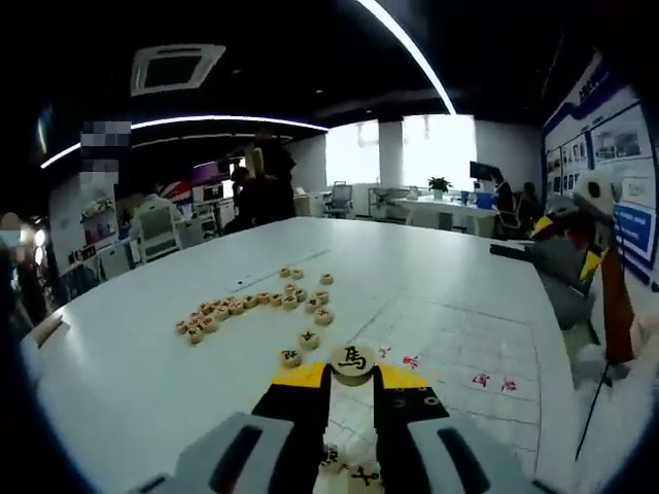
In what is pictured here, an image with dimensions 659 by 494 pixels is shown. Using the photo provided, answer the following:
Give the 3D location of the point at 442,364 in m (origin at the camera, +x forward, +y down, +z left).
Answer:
(0.209, 0.110, -0.110)

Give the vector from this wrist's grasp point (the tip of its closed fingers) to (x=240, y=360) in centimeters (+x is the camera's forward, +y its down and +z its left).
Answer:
(10.0, 6.4, 12.3)

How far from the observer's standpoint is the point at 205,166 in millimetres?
2379

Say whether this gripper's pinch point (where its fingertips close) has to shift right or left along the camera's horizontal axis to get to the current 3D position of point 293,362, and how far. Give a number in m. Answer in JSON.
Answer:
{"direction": "left", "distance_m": 0.053}

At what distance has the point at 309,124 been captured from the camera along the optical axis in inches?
181.07

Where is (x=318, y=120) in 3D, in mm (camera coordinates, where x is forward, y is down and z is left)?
(4694, -3766, 669)

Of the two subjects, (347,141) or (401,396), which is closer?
(401,396)

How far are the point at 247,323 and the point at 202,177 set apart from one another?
10.328 ft

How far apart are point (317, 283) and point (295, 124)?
5.315 m

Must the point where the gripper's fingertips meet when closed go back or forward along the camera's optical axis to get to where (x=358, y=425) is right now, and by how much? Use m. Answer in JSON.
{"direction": "forward", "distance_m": 0.026}

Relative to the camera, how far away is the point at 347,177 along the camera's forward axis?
537.5 centimetres

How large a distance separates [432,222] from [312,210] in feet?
7.439

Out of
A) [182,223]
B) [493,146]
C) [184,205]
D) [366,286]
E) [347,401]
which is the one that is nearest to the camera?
[347,401]

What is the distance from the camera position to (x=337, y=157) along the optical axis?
537.2 centimetres

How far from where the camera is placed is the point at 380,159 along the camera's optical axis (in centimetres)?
475.4

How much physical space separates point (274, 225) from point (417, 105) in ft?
14.975

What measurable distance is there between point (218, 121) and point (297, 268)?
5080 millimetres

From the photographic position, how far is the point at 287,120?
4.080 meters

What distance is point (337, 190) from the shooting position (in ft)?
14.270

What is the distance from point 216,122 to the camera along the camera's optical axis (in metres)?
3.422

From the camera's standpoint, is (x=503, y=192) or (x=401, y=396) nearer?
(x=401, y=396)

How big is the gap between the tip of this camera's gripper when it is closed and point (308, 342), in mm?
135

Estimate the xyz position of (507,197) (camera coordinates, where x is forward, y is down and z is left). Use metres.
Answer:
(2.643, -1.112, -2.603)

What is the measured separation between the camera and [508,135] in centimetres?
291.3

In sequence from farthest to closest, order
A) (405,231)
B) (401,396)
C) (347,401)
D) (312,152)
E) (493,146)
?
(312,152) → (493,146) → (405,231) → (347,401) → (401,396)

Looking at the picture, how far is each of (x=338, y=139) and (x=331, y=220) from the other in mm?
5227

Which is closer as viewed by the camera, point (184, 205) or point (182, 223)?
point (182, 223)
